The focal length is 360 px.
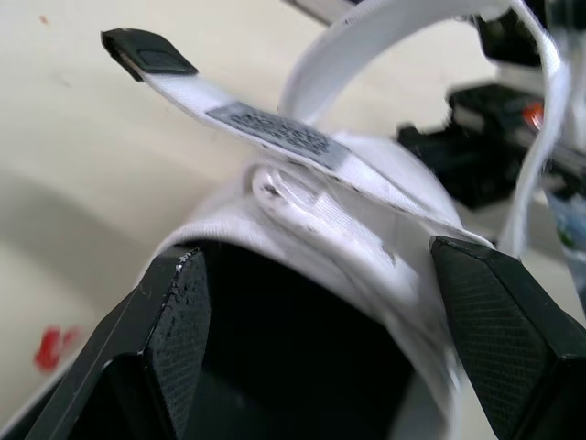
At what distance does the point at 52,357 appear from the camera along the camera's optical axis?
4.03 inches

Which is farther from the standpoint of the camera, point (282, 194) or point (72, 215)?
point (72, 215)

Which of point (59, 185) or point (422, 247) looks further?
point (59, 185)

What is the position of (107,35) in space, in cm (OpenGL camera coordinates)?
(-5.0, 4.9, -9.5)

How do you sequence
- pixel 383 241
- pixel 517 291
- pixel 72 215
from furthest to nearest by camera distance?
pixel 72 215 → pixel 383 241 → pixel 517 291

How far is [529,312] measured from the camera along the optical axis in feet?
0.204

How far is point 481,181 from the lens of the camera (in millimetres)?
185

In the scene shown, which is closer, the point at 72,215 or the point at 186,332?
the point at 186,332

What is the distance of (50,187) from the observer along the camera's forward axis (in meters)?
0.139

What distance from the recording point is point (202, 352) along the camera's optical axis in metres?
0.084

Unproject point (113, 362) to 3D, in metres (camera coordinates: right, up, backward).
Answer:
(-0.028, -0.022, -0.056)

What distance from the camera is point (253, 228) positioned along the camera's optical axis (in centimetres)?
8.6

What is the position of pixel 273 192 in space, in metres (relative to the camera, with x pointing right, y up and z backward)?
(-0.005, 0.006, -0.085)

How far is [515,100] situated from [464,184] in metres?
0.045

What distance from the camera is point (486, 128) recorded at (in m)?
0.168

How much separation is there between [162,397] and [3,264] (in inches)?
3.60

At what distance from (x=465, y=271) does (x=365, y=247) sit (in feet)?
0.075

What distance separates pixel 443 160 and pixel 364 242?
11.1cm

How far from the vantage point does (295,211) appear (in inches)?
3.33

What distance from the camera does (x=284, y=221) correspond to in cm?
8.5

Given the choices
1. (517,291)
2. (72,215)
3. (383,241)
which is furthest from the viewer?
(72,215)

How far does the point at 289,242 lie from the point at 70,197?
10.2 centimetres
